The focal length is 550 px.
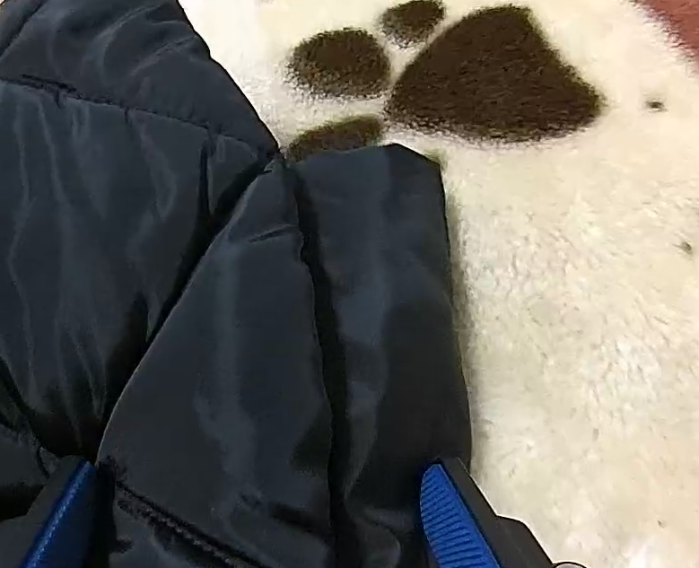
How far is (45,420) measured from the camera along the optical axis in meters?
0.106

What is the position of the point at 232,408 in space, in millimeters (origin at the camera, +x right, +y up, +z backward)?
(-22, -23, -100)

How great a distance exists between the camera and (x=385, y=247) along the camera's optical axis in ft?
0.423

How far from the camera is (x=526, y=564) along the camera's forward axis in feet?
0.252

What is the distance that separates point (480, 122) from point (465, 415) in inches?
3.79

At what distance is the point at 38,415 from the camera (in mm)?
106

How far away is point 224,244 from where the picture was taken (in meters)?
0.115

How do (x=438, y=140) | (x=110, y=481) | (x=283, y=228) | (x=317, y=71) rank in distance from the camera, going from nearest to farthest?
(x=110, y=481), (x=283, y=228), (x=438, y=140), (x=317, y=71)

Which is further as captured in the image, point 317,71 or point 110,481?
point 317,71

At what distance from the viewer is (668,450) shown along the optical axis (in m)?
0.114

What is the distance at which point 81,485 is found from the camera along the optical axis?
9.2cm

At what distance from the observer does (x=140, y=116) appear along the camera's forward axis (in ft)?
0.412

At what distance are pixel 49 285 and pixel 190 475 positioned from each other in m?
0.055

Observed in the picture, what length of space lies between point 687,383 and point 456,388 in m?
0.061

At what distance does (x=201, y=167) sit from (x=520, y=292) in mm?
86

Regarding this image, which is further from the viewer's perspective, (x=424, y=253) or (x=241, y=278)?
(x=424, y=253)

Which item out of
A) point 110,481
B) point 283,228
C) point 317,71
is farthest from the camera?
point 317,71

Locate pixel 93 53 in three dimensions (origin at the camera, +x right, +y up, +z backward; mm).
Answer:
(-68, 66, -133)

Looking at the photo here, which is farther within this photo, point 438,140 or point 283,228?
point 438,140

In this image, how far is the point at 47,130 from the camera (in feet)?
0.407

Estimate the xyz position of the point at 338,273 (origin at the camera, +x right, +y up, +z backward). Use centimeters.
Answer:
(-0.2, 0.2, -12.6)

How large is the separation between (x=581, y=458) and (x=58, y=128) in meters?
0.154

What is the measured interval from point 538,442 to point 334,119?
0.129 m
